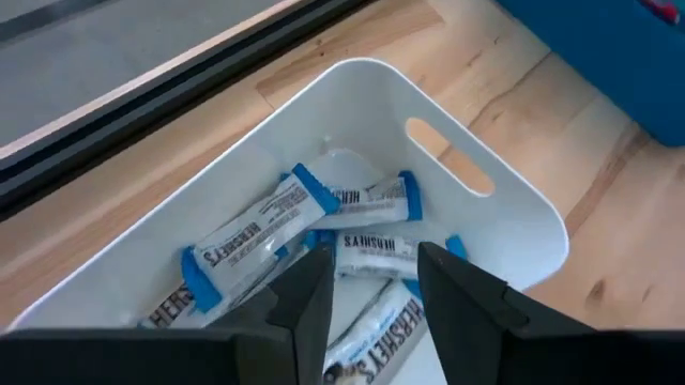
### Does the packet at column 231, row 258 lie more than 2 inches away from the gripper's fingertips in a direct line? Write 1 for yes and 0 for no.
1

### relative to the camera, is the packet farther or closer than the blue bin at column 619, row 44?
closer

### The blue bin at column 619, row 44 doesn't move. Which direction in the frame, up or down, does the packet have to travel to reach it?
up

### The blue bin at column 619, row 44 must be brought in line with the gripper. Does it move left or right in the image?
left

